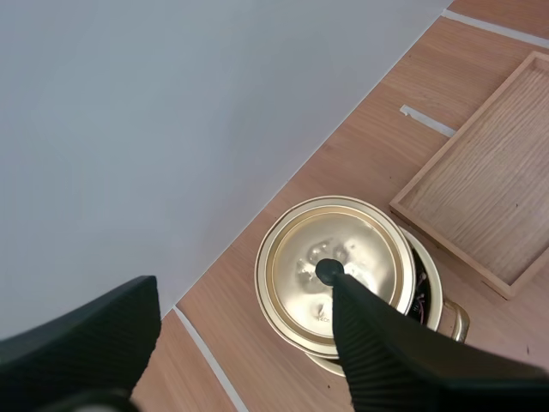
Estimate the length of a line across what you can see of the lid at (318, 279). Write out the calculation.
Physical size: about 17.1 cm
Edge pixels: (264, 314), (398, 229)
Size in the image = sqrt((398 - 264)^2 + (314 - 229)^2) = 159 px
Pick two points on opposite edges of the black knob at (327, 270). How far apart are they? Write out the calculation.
Physical size: about 2.6 cm
Edge pixels: (320, 278), (337, 261)
Size in the image = sqrt((337 - 320)^2 + (278 - 261)^2) = 24 px
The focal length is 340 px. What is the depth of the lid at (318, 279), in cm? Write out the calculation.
Distance from the camera = focal length * physical size / size in the image = 340 * 17.1 / 159 = 36.6 cm
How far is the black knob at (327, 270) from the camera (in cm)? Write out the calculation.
Distance from the camera = focal length * physical size / size in the image = 340 * 2.6 / 24 = 36.8 cm
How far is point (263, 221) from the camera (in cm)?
51.2
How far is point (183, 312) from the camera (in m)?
0.512
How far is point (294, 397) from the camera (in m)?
0.404
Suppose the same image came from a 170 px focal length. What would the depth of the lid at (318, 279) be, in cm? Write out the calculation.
Distance from the camera = focal length * physical size / size in the image = 170 * 17.1 / 159 = 18.3 cm
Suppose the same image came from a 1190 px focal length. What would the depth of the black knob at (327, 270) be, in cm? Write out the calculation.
Distance from the camera = focal length * physical size / size in the image = 1190 * 2.6 / 24 = 128.9 cm
